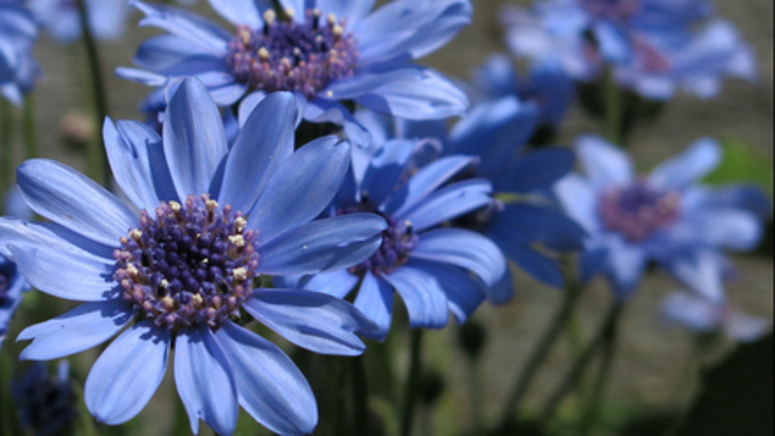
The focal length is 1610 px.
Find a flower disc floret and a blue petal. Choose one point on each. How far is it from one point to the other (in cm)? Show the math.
Flower disc floret: pixel (188, 264), depth ~ 14.0 cm
Blue petal: pixel (322, 245), depth ~ 13.3 cm
Gap in the image plane ~ 1.2 cm
Depth gap = 14.0 - 13.3 = 0.7 cm
Total distance = sqrt(gap in the image plane**2 + depth gap**2) = sqrt(1.2**2 + 0.7**2) = 1.4 cm
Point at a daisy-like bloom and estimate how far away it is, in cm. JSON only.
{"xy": [310, 36], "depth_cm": 15.5}
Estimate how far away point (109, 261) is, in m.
0.139
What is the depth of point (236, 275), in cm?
13.7
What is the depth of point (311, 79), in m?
0.151
